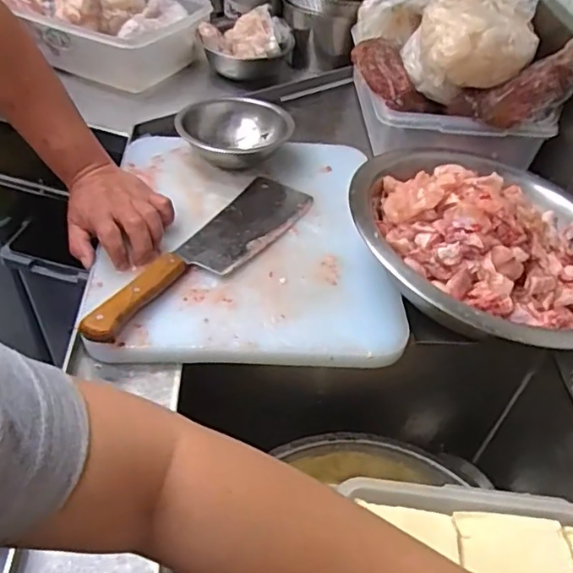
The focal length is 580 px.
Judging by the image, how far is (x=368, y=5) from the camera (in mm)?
973

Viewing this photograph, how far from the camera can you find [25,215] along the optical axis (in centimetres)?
122.8

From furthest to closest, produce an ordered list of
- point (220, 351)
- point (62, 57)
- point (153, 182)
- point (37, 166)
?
point (37, 166) > point (62, 57) > point (153, 182) > point (220, 351)

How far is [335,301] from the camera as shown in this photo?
2.067 feet

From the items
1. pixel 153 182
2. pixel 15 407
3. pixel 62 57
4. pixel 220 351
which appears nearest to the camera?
pixel 15 407

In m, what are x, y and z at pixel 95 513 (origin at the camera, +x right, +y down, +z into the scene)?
(-0.084, 0.100, 0.254)

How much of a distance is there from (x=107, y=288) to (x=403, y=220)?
1.095 feet

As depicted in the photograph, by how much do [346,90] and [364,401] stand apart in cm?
61.2

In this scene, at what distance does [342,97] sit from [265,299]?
1.852 feet

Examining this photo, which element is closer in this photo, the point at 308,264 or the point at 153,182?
the point at 308,264

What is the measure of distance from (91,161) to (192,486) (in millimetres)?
531

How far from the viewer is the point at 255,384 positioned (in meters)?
0.66

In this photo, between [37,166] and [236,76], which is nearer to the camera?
[236,76]

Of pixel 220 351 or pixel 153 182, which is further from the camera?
pixel 153 182

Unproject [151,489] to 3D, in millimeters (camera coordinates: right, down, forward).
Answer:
(-63, 95, 268)

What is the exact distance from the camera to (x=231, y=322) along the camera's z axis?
0.61m

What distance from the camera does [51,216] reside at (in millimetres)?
1204

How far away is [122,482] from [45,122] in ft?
1.74

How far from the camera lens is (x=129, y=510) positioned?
26.2cm

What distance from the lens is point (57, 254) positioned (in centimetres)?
113.3

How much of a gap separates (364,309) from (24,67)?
45.5 centimetres

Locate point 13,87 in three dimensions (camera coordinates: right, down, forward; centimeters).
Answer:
(-30.0, -21.8, 63.2)

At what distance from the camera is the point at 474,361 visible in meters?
0.66
